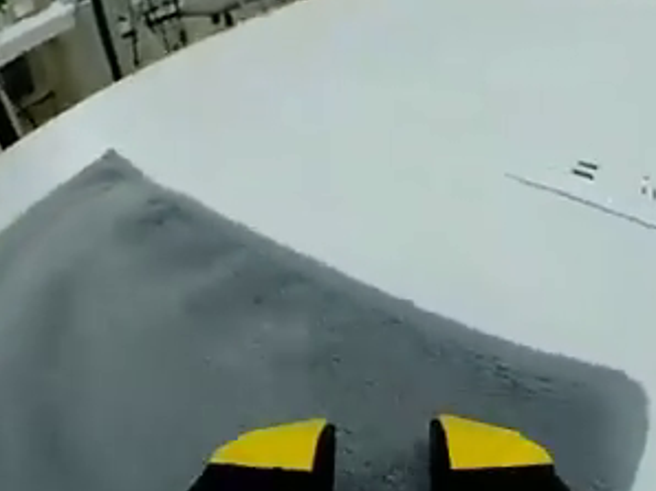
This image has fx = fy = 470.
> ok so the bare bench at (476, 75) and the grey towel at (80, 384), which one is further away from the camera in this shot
The bare bench is further away.
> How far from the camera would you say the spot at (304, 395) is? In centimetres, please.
About 16.2 cm from the camera.
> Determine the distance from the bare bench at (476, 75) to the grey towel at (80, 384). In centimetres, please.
33.6 cm or so.
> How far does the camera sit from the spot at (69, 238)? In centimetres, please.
The spot at (69, 238) sits about 26.2 cm away.
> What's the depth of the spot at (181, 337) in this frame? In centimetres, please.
19.1 cm, roughly.
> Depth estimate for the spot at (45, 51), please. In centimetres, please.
Its depth is about 253.0 cm.
